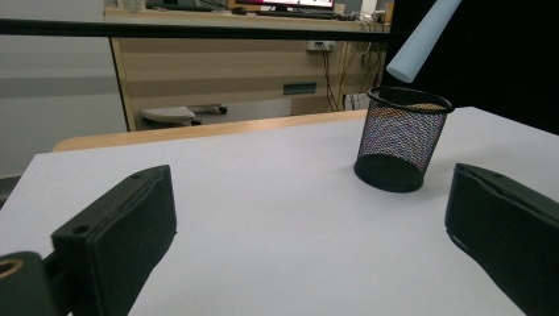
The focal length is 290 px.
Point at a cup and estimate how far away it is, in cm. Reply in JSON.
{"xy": [406, 112], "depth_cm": 28.0}
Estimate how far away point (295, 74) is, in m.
1.586
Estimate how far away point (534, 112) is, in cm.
89.7
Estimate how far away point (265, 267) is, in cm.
21.7
